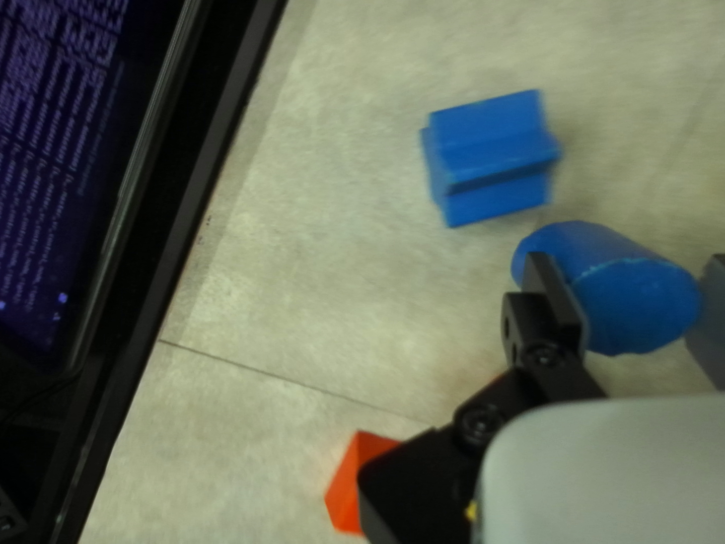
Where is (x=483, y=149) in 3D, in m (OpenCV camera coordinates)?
(0.042, -0.043, 0.183)

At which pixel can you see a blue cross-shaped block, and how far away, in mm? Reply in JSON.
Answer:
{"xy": [491, 161], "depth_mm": 181}

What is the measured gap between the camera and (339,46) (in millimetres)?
197

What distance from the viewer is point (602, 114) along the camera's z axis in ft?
0.71

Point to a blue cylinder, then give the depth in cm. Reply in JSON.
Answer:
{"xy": [632, 301], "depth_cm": 14.6}

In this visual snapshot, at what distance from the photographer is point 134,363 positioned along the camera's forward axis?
0.23 meters

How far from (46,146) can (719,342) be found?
8.72 inches

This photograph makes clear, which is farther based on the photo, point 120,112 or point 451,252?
point 451,252

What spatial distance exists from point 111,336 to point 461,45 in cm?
17.9

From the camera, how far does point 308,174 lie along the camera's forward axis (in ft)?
0.69

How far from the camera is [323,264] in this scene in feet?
0.73

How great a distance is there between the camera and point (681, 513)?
61 millimetres

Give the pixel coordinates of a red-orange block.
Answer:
(349, 483)

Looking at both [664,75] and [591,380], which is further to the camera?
[664,75]

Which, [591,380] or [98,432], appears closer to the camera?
[591,380]

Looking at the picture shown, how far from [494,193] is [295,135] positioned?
78 millimetres

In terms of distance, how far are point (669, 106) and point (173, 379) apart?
0.24 metres

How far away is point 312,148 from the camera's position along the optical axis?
208 millimetres

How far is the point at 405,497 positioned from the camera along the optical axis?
9.1 centimetres

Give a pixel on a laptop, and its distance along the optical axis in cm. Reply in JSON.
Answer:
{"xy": [37, 152], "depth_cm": 19.6}

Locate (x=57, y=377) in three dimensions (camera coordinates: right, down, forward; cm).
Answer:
(-11.1, 3.8, 20.6)
